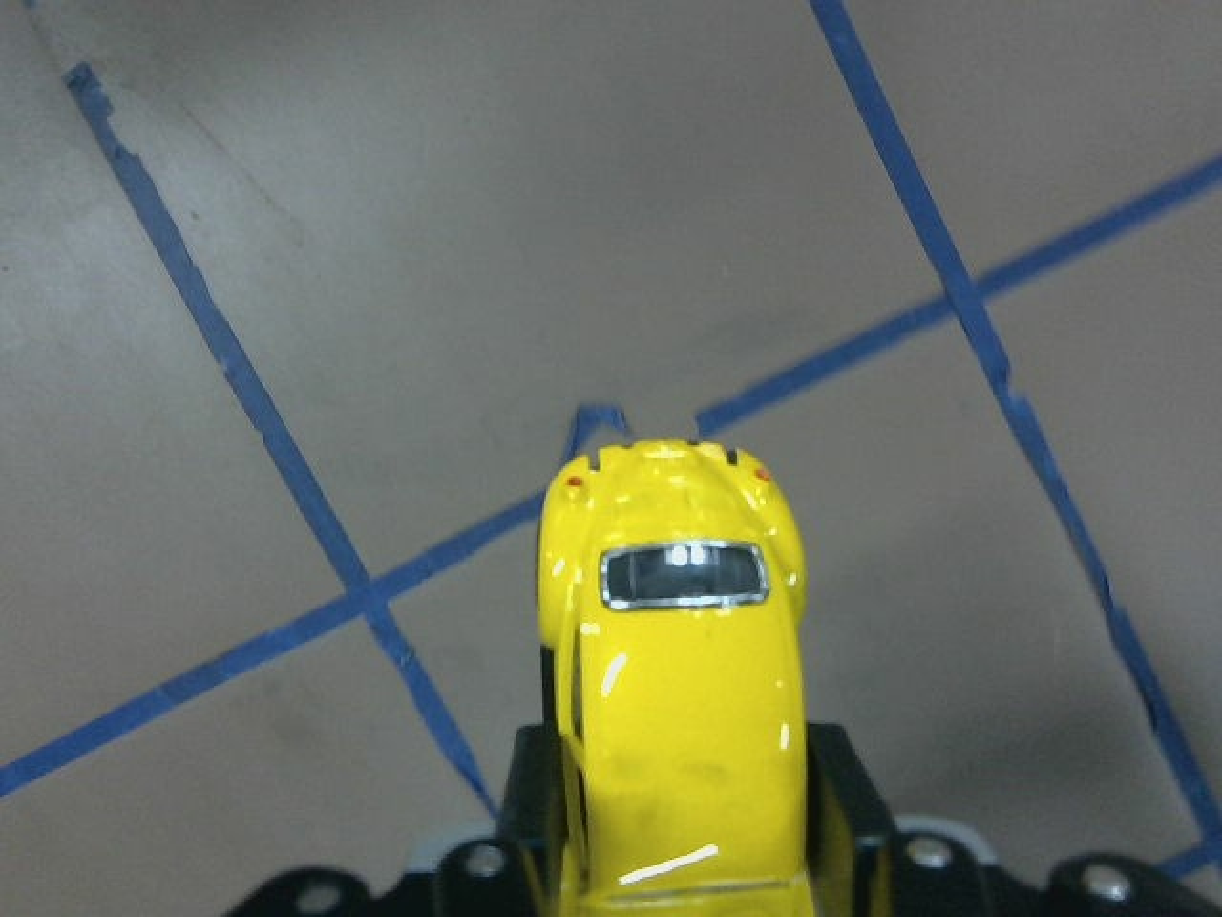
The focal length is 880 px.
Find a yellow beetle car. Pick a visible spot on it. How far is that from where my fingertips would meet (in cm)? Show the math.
Where the fingertips would meet: pixel (682, 784), depth: about 16.0 cm
Yellow beetle car: pixel (673, 564), depth: about 13.9 cm
Ahead = object depth - fingertip depth = 13.9 - 16.0 = -2.1 cm
Right of the fingertips: about -0.3 cm
Down from the fingertips: about -4.2 cm
Distance = sqrt(ahead^2 + right^2 + down^2) = sqrt((-2.1)^2 + (-0.3)^2 + (-4.2)^2) = 4.7 cm
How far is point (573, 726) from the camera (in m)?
0.141
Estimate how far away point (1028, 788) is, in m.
0.330
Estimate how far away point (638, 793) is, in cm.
13.2
